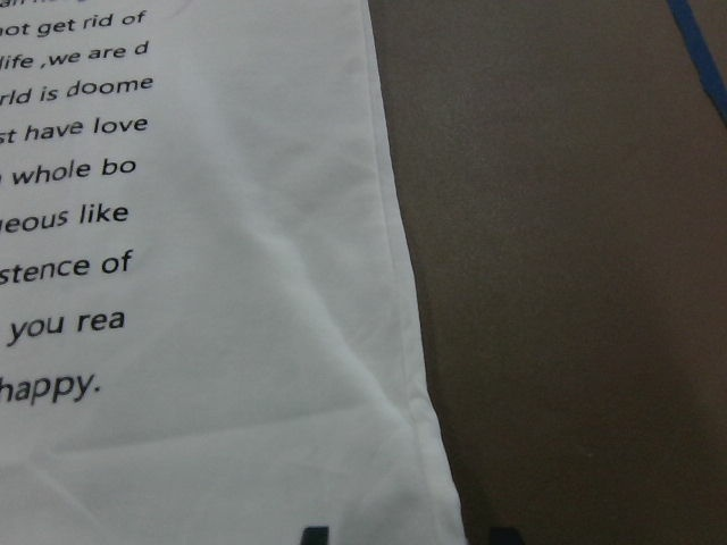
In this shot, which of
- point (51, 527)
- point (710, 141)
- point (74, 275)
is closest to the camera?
point (51, 527)

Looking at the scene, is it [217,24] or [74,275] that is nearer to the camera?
[74,275]

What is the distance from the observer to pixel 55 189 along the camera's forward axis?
0.212 m

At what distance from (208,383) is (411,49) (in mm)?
173

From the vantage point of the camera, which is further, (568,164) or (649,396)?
(568,164)

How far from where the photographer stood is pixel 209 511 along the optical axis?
159mm

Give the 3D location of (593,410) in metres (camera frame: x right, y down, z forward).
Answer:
(0.075, 0.046, 0.172)

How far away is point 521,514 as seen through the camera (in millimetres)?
159

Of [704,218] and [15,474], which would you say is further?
[704,218]

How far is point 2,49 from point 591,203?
0.903 ft

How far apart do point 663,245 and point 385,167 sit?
0.362ft

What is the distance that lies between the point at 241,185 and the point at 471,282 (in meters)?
0.098

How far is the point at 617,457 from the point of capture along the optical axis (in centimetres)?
16.6

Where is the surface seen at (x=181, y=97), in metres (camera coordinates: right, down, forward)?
(-0.081, -0.077, 0.231)

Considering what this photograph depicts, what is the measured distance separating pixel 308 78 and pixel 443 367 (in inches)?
5.57

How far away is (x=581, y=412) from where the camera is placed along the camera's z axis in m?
0.172

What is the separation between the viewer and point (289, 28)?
249 millimetres

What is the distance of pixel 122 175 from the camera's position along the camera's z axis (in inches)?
8.43

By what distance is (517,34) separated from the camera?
0.247 m

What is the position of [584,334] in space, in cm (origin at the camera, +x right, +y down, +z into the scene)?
(7.7, 2.2, 18.3)

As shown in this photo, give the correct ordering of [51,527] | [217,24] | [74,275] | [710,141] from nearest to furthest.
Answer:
1. [51,527]
2. [74,275]
3. [710,141]
4. [217,24]

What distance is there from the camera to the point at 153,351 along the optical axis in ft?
0.596

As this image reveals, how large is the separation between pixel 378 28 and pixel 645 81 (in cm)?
12.3
